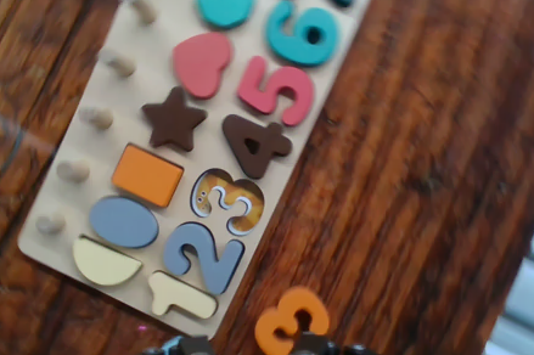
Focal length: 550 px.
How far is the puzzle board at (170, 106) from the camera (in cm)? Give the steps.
Physical span ≈ 14.2 cm
Edge pixels: (94, 72), (295, 162)
Span in pixels = √((295 − 94)² + (162 − 72)²) = 220 px
Depth = focal length × physical span / span in pixels = 550 × 14.2 / 220 = 35.5 cm
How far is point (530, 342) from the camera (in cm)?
35.0
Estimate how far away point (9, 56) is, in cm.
36.9
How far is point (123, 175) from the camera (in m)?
0.349
